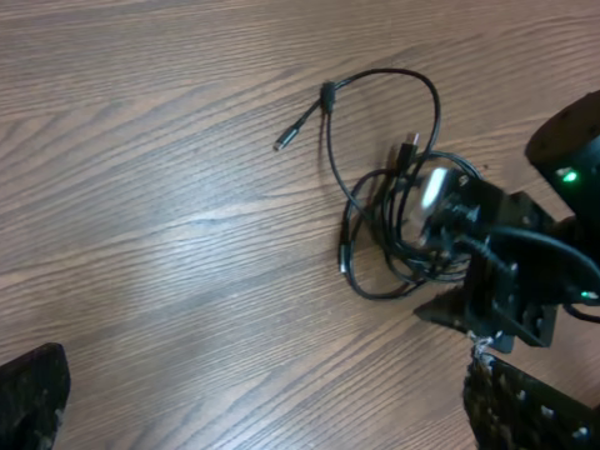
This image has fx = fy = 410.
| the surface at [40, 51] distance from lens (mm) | 345 |
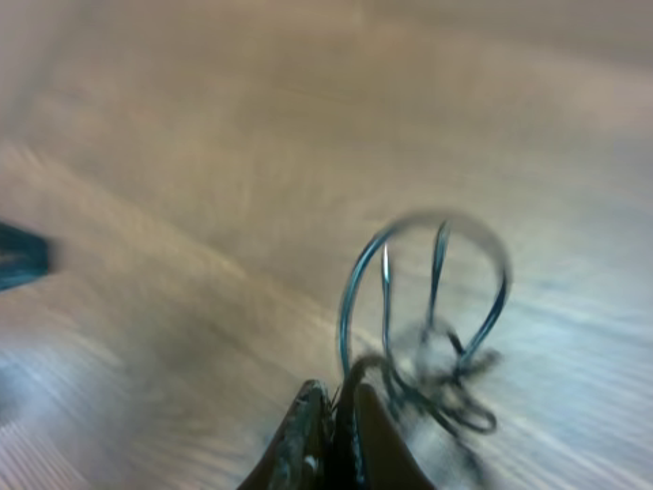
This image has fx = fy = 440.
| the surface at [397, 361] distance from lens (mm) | 428 |
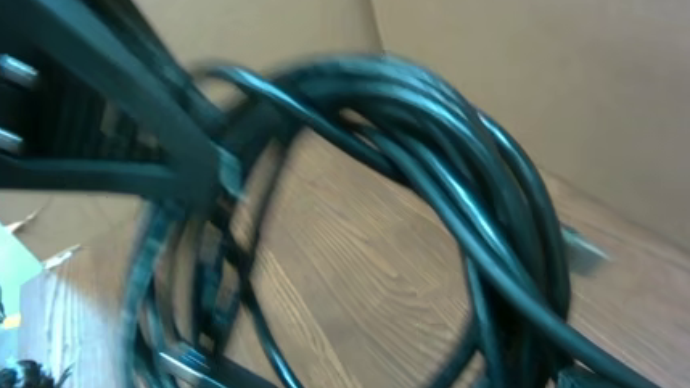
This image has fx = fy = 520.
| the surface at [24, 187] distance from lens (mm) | 147 |
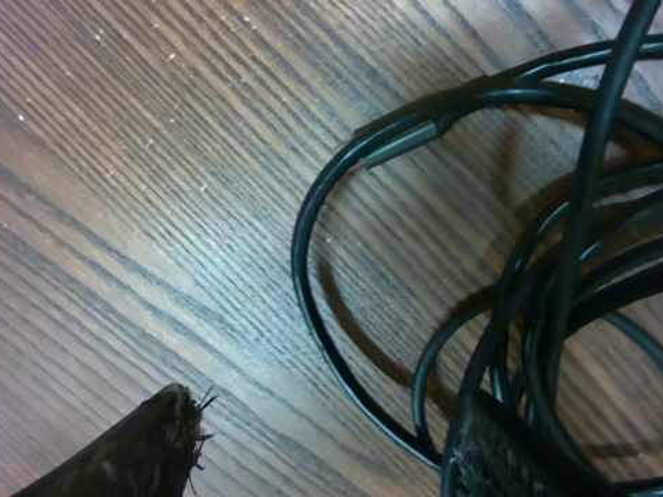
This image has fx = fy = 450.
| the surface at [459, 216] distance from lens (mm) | 125 |
